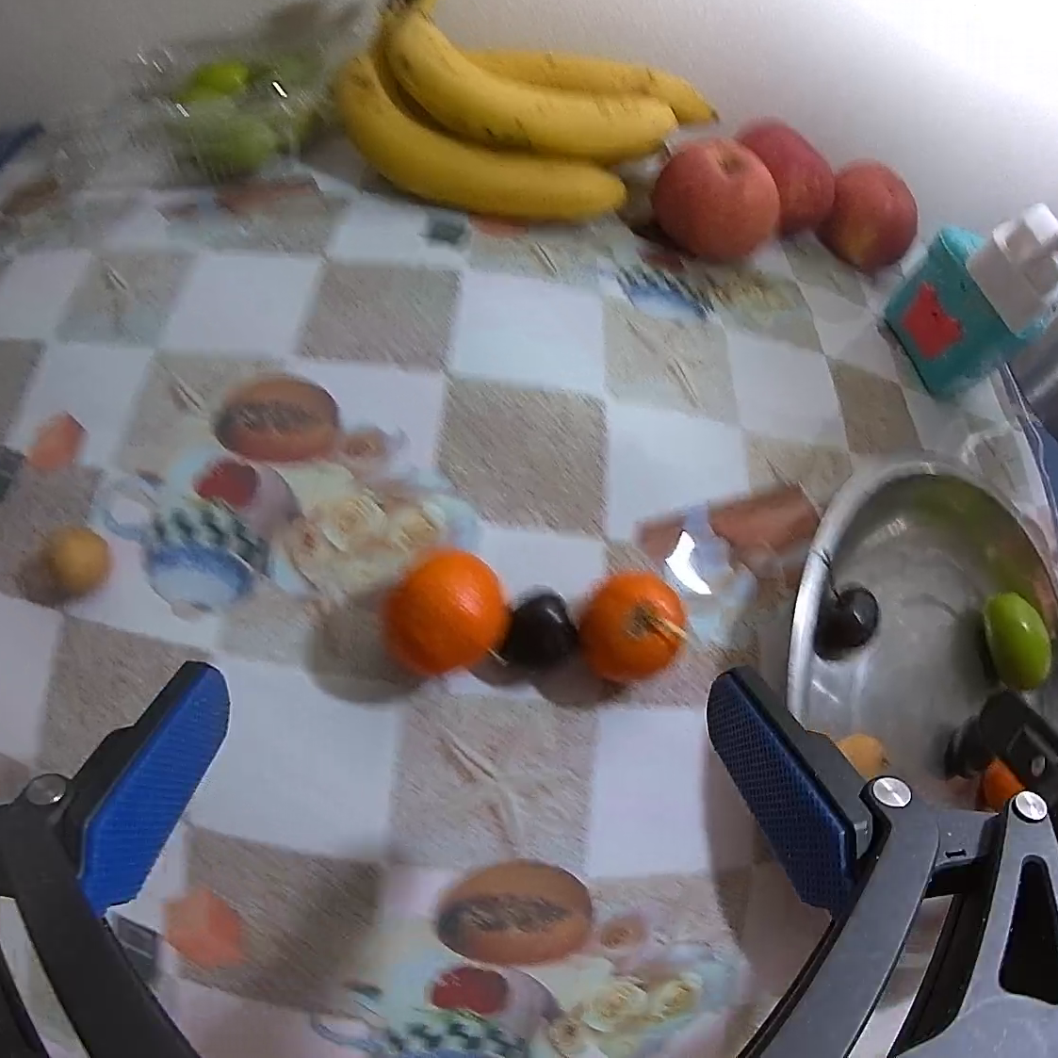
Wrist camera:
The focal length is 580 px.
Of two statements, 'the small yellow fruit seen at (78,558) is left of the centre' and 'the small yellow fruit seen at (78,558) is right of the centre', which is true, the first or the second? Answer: The first
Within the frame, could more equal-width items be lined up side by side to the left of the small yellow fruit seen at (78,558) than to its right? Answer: No
